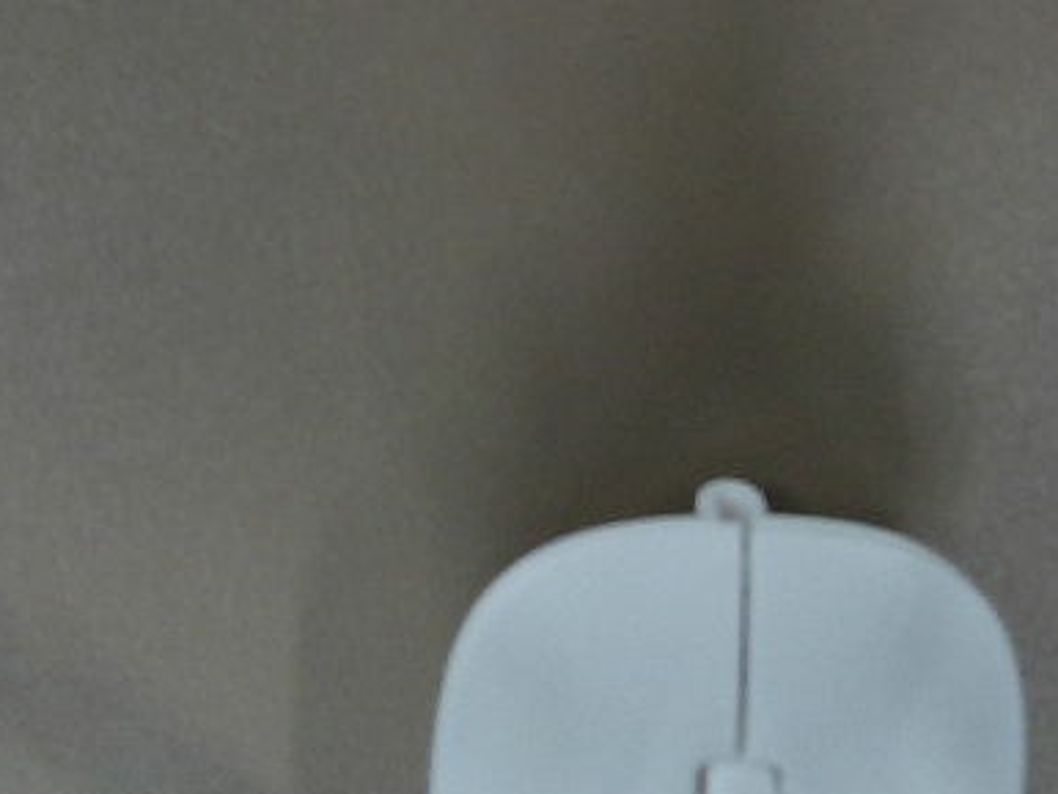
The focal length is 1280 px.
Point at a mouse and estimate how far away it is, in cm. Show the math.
Pixel: (726, 743)
Edge pixels: (435, 733), (1023, 733)
Span in the image = 1023 - 435 = 588 px
True span ~ 5.7 cm
Distance from the camera = focal length * true span / span in the image = 1280 * 5.7 / 588 = 12.4 cm
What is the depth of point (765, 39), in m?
0.10
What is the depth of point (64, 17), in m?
0.10
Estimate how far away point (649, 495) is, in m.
0.13
